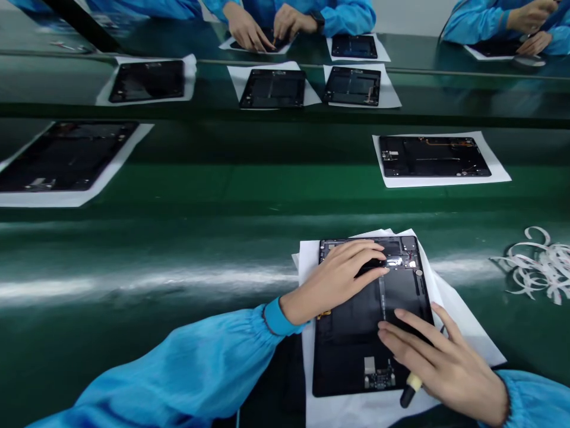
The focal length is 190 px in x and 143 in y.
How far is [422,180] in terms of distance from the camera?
0.999ft

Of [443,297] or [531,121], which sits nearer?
[443,297]

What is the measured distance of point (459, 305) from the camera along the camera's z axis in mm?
189

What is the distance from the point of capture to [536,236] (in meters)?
0.180

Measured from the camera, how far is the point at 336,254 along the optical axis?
251 millimetres

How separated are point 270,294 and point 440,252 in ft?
0.901

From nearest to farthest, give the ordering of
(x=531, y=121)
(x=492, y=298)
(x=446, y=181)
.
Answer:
(x=492, y=298) < (x=446, y=181) < (x=531, y=121)

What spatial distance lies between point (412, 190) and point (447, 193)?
0.244ft

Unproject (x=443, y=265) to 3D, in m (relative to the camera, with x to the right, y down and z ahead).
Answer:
(0.236, 0.111, 0.225)

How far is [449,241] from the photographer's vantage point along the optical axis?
0.235 metres

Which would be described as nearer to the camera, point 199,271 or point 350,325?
point 350,325

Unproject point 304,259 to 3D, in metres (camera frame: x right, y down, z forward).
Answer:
(0.029, 0.092, 0.297)

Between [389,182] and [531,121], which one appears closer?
[389,182]

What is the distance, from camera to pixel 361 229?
298mm

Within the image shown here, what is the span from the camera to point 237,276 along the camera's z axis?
334 millimetres

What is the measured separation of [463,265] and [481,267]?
0.031 m

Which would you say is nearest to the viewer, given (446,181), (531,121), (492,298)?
(492,298)

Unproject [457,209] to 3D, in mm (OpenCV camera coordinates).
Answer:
(301, -12, 250)

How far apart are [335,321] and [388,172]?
1.144ft

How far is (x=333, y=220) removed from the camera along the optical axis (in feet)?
1.055

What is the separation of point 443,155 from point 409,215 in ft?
0.733

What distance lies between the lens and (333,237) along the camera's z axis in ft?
1.012

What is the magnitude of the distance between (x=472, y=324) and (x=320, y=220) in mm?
304
